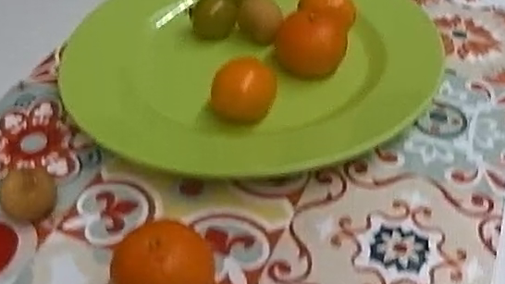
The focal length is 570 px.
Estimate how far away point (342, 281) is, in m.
0.228
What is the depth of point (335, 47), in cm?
29.7
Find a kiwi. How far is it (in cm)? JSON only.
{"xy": [29, 192], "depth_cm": 24.4}
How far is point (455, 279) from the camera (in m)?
0.225
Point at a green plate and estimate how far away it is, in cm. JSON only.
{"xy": [144, 95], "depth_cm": 30.7}
